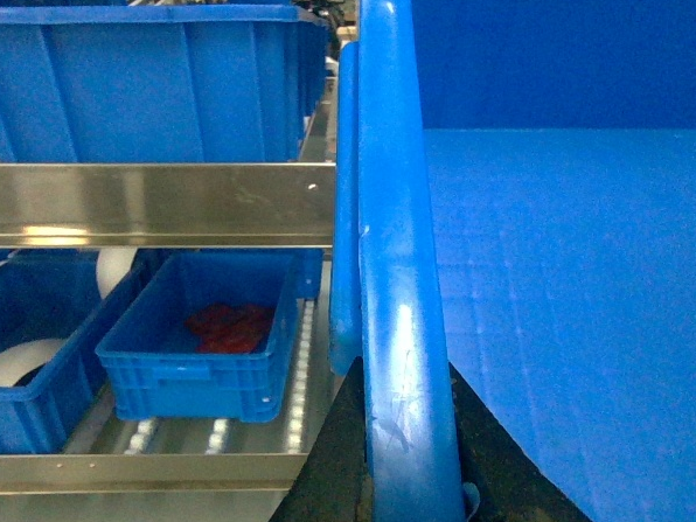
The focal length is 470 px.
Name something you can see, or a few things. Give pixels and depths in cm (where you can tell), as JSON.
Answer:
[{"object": "small blue bin", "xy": [199, 347]}, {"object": "large blue box", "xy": [147, 84], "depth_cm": 46.9}]

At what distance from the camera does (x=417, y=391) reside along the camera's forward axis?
0.249 feet

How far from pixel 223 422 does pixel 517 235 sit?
82.0cm

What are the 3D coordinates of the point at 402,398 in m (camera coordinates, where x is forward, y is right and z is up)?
(0.075, 0.009, -0.022)

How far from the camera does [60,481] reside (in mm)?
854

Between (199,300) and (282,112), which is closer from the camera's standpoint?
(282,112)

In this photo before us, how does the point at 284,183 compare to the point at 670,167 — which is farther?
the point at 284,183

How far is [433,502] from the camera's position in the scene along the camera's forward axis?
0.066 meters

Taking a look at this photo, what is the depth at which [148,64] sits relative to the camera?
460 mm

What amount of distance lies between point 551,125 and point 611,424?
0.196 metres

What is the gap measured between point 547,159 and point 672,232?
0.086 meters

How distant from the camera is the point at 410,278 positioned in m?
0.092

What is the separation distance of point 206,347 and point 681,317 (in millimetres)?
978

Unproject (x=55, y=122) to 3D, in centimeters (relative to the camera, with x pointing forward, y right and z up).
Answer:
(48.9, -30.1, 14.3)

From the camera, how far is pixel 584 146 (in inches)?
12.29

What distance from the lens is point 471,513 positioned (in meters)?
0.075

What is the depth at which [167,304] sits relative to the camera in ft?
3.651

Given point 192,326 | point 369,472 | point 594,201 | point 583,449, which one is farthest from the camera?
point 192,326
